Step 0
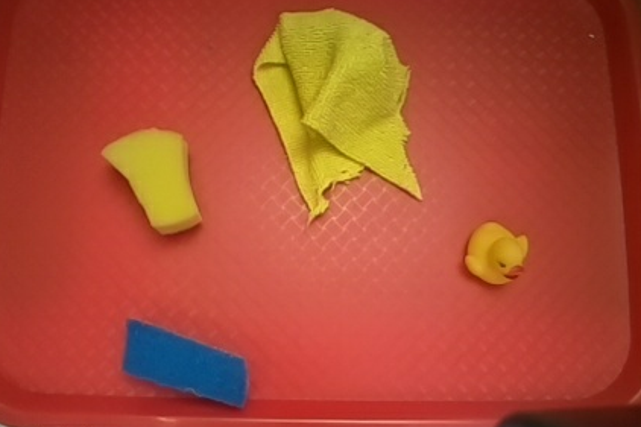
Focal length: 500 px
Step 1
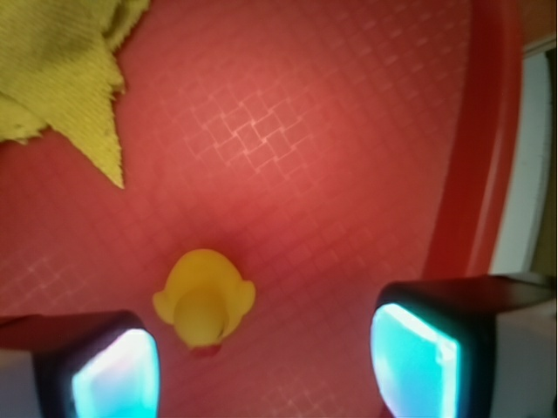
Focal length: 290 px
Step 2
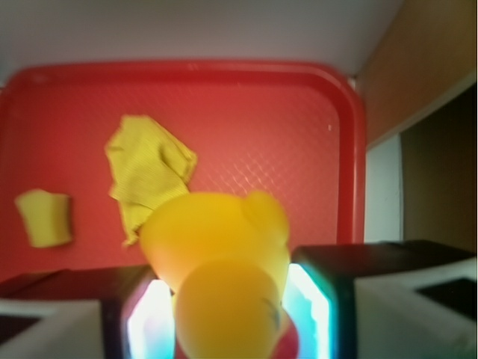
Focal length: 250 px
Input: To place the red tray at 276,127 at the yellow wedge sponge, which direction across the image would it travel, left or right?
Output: Left
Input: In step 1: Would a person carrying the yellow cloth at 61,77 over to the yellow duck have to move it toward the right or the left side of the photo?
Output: Right
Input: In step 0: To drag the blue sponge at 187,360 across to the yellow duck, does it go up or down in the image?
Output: Up
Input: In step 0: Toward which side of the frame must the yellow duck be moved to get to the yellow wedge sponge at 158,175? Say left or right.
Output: Left
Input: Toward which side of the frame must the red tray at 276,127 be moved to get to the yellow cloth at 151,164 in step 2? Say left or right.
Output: Left
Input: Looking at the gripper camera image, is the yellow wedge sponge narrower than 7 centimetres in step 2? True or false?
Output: True
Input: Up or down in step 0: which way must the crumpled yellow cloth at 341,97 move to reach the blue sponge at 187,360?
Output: Down
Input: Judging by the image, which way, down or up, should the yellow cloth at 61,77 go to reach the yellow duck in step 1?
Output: Down
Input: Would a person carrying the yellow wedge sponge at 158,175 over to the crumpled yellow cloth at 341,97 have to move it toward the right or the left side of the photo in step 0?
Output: Right
